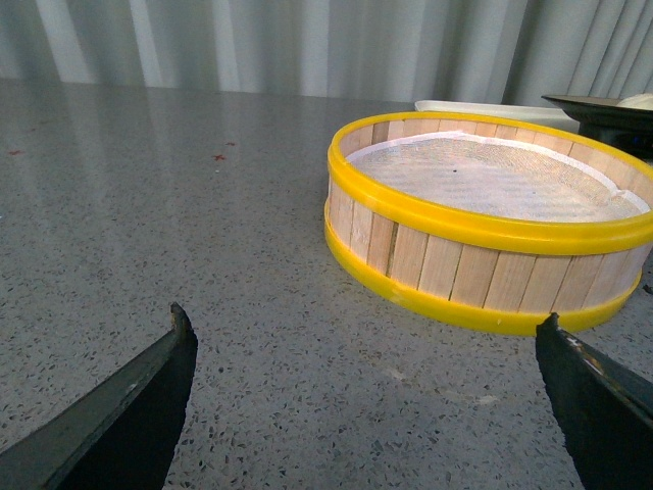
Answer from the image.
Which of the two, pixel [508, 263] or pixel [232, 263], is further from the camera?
pixel [232, 263]
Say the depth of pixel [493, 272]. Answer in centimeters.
approx. 20.5cm
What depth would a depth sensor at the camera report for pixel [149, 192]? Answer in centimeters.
approx. 35.5cm
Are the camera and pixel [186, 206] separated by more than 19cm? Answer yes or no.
yes
